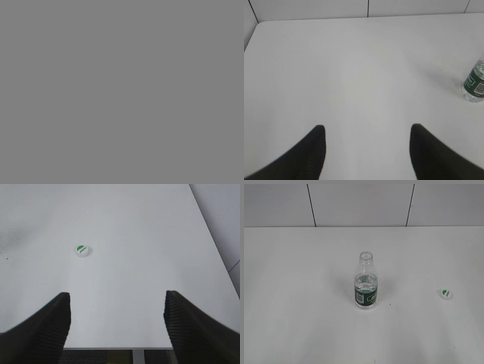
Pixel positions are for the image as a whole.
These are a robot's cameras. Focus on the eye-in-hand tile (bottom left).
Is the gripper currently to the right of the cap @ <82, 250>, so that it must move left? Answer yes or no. yes
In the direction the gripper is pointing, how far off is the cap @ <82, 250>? approximately 30.7 centimetres
